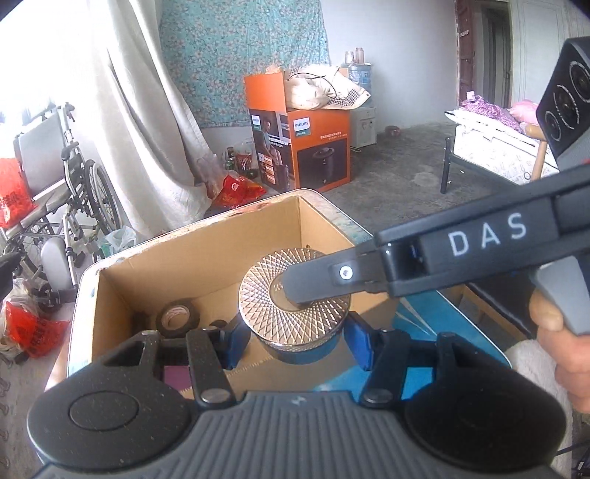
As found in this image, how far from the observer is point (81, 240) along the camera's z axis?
96.2 cm

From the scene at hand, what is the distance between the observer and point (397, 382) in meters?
0.065

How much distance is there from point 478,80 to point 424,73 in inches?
43.68

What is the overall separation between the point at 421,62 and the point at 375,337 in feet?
10.824

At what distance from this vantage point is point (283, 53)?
1.739 metres

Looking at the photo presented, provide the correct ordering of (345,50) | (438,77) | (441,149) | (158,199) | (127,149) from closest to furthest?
(127,149)
(158,199)
(345,50)
(441,149)
(438,77)

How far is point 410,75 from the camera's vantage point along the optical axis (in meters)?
2.306

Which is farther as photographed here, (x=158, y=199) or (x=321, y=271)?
(x=158, y=199)

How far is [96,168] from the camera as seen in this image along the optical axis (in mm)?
1214

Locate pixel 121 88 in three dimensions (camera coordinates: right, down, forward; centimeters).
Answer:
(-75.7, -70.1, 85.0)

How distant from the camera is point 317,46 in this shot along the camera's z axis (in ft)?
5.978

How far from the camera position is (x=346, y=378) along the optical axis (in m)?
0.292

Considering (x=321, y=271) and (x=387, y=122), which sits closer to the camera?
(x=321, y=271)

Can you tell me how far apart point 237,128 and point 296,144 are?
769mm

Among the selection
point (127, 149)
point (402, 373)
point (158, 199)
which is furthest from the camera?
point (158, 199)

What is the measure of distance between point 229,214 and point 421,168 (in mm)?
1873

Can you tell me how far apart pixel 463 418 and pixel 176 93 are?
1.404 m

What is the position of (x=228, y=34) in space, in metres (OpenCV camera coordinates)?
(-0.491, -1.545, 1.463)

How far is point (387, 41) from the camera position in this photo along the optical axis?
78.34 inches

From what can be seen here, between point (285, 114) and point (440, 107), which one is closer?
point (285, 114)

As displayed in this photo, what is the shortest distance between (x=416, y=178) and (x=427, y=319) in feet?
5.352

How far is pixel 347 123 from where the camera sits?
1483 millimetres

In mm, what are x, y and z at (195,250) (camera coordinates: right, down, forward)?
(-144, 0, 371)
